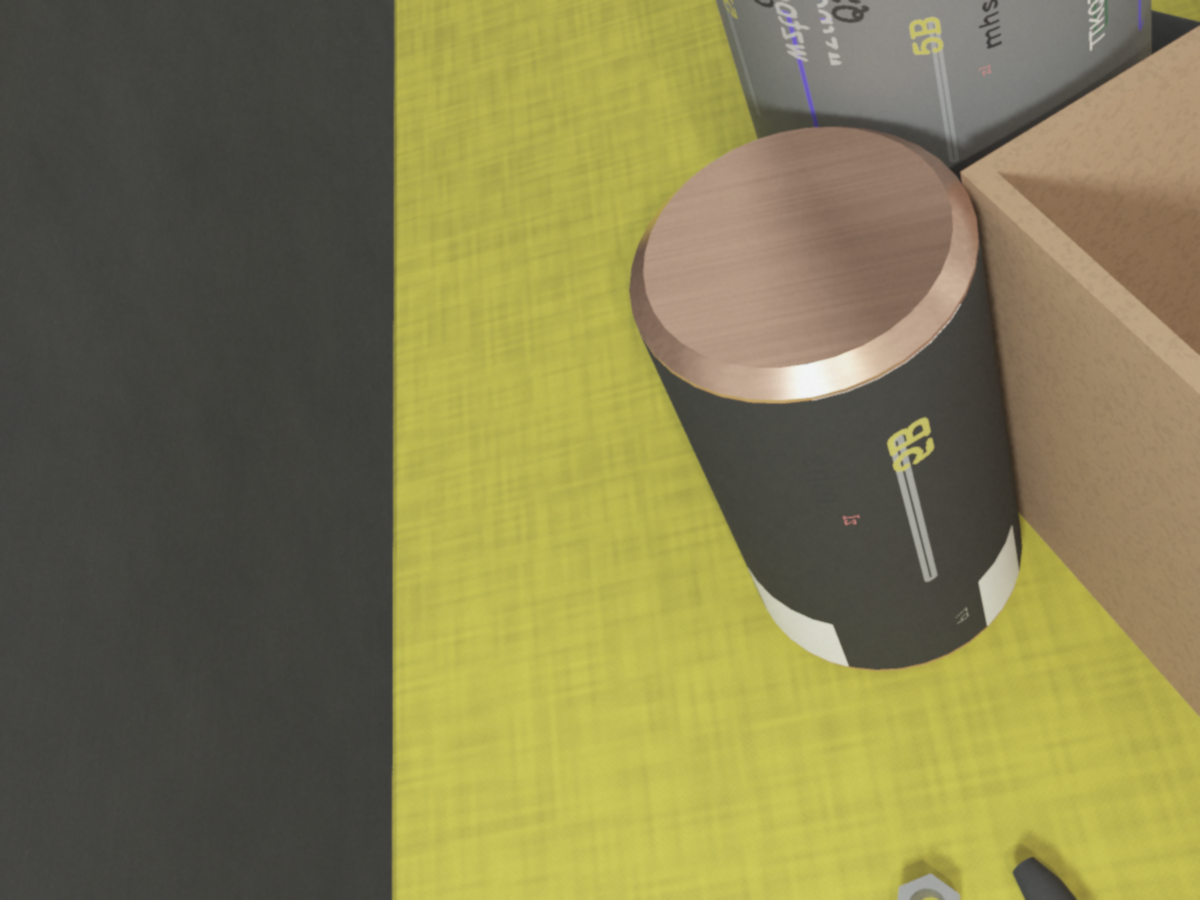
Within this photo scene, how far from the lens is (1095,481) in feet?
0.97

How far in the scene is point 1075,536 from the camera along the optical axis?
32.9 cm

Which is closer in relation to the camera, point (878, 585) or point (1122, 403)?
point (1122, 403)

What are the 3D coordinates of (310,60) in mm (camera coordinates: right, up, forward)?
(-189, 254, 942)

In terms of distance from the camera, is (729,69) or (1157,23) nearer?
(1157,23)

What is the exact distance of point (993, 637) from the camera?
34.4cm

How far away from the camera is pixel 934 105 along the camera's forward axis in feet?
0.91

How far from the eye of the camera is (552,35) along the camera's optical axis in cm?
51.9

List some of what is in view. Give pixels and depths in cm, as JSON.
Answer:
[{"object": "can", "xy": [840, 387], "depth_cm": 25.2}]

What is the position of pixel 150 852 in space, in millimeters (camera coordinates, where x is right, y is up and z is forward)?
(-169, -152, 544)

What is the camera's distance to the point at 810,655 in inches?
14.03

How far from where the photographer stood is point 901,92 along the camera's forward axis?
0.28 m

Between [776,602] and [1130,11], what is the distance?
0.15 m

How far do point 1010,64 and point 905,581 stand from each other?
10.8 cm

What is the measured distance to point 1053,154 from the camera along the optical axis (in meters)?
0.27

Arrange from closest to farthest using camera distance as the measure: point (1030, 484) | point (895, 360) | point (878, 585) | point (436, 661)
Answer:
point (895, 360) < point (878, 585) < point (1030, 484) < point (436, 661)

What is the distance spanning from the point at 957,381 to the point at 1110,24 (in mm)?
77

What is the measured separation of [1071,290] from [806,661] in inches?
5.30
